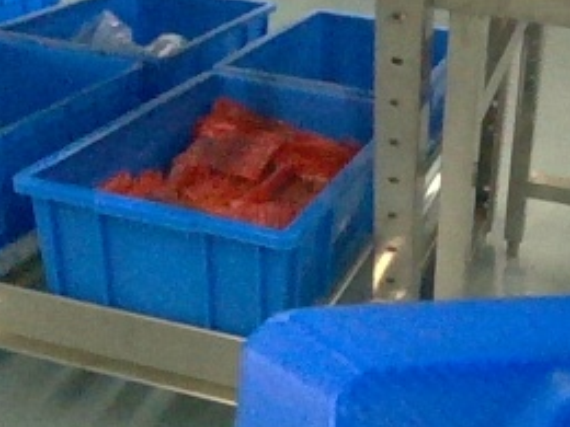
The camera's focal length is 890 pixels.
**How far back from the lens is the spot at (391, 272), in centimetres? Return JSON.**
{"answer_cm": 109.0}

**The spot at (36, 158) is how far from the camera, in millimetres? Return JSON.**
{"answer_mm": 1317}

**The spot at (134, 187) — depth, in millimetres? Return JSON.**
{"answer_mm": 1203}

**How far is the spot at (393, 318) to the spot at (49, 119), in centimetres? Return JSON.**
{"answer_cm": 128.3}

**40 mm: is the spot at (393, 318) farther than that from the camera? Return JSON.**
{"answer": true}

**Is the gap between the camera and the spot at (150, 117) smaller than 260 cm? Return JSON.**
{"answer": true}

